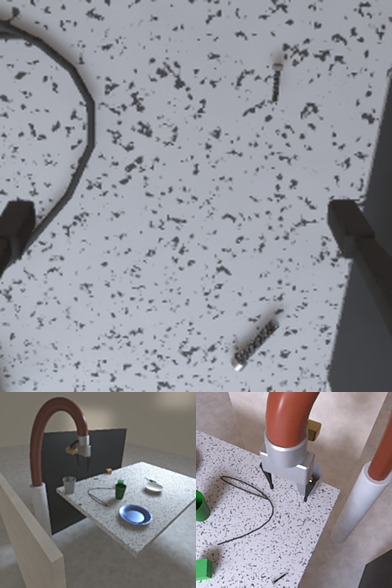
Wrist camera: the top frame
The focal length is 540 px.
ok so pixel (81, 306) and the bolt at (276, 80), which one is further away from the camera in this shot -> pixel (81, 306)
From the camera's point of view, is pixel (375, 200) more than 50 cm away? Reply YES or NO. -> YES
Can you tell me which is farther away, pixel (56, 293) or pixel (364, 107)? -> pixel (56, 293)
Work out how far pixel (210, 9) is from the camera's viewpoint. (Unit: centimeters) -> 24.2
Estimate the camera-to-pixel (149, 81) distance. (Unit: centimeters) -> 25.9
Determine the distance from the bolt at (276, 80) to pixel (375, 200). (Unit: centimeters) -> 77.3
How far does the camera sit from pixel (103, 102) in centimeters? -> 26.4
